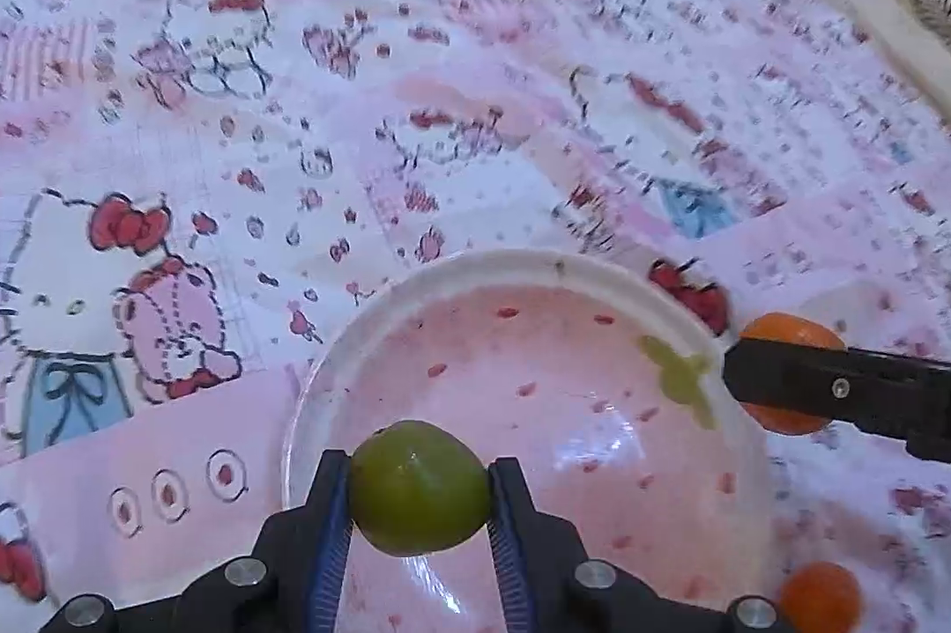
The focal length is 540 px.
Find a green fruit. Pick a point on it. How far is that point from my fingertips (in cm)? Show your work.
Where the fingertips would meet: pixel (416, 475), depth ~ 13.1 cm
Green fruit: pixel (421, 493), depth ~ 10.5 cm
Ahead = object depth - fingertip depth = 10.5 - 13.1 = -2.6 cm
Right of the fingertips ~ 0.1 cm
Down from the fingertips ~ -0.3 cm
Straight-line distance = sqrt(ahead**2 + right**2 + down**2) = sqrt((-2.6)**2 + 0.1**2 + (-0.3)**2) = 2.6 cm
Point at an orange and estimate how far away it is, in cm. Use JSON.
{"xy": [774, 327], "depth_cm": 14.4}
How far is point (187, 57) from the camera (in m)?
0.28
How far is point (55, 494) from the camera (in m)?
0.16
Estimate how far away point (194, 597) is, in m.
0.07
